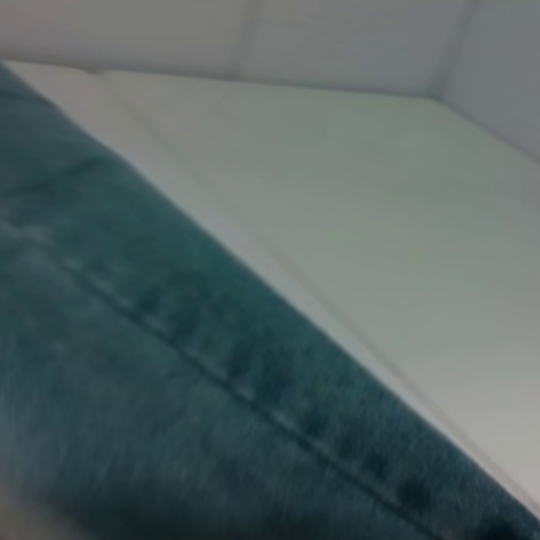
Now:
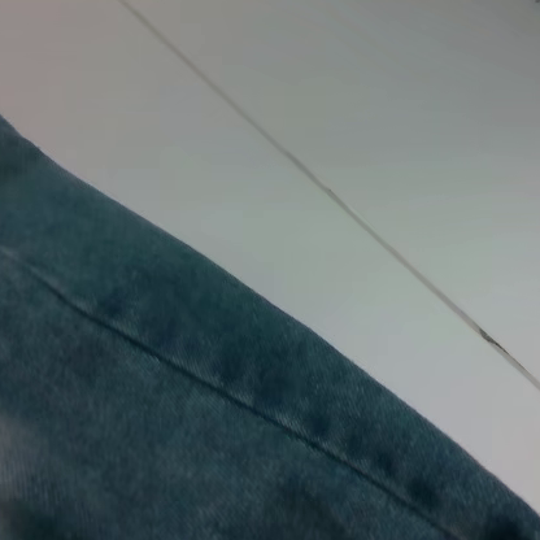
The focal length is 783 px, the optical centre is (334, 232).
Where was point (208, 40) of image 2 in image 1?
[346, 267]
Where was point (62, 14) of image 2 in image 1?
[244, 256]
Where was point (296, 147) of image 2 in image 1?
[410, 349]
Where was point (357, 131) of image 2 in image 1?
[460, 334]
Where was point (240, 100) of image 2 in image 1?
[369, 313]
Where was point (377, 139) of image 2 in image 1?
[476, 340]
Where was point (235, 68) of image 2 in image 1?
[366, 287]
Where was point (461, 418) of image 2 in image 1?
out of view
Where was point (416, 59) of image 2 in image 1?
[514, 269]
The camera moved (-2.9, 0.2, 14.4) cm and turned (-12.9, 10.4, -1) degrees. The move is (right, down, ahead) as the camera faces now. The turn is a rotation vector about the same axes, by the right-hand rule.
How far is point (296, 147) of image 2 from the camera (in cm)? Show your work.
Match in image 1: (410, 349)
Lens distortion: small
With the camera's turn undone = (410, 349) rotated by (12.9, -10.4, 1) degrees = (266, 171)
Disparity in x = 266 − 296 = -30 px
Pixels from centre = 266 − 334 = -68 px
Depth = (focal length × move right − pixels from centre × move ahead) ÷ disparity = (783 × (-2.9) − (-68) × 14.4) ÷ (-30) = (-2270.7 − (-979.2)) ÷ (-30) = -1291.5 ÷ (-30) = 43.0 cm
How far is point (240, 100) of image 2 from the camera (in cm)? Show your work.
Match in image 1: (369, 313)
Lens distortion: small
With the camera's turn undone = (369, 313) rotated by (12.9, -10.4, 1) degrees = (226, 135)
Disparity in y = 135 − 100 = 35 px
Pixels from centre = 135 − 232 = -97 px
Depth = (focal length × move down − pixels from centre × move ahead) ÷ disparity = (783 × 0.2 − (-97) × 14.4) ÷ 35 = (156.6 − (-1396.8)) ÷ 35 = 1553.4 ÷ 35 = 44.4 cm
